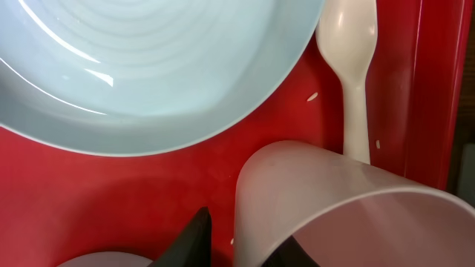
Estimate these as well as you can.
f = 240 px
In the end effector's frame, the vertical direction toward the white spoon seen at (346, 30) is up.
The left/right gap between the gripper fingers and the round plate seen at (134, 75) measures 5 centimeters left.
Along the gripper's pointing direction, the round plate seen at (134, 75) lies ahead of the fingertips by 5 centimeters.
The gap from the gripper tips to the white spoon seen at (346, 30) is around 10 centimeters.
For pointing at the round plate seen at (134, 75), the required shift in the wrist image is up.
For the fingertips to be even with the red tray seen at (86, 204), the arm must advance 3 centimeters.
